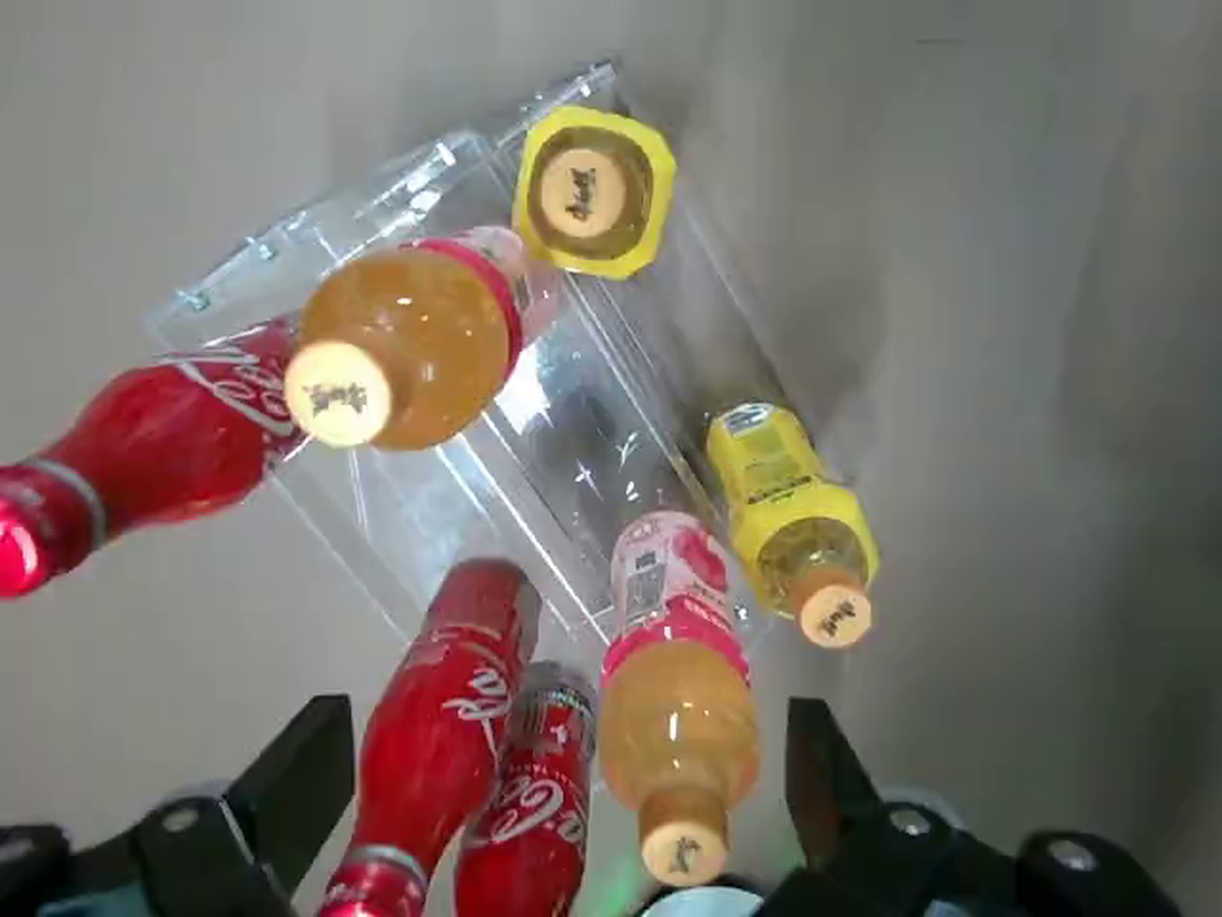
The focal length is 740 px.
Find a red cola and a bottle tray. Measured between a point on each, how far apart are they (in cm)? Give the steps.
Red cola: at (455, 696), depth ≈ 26.9 cm
Bottle tray: at (573, 419), depth ≈ 49.9 cm
Difference in the image plane ≈ 12.0 cm
Depth difference = 49.9 − 26.9 = 23.0 cm
Total distance = √(difference in the image plane² + depth difference²) = √(12.0² + 23.0²) = 25.9 cm
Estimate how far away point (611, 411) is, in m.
0.496
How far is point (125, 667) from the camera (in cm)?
58.5
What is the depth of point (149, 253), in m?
0.472
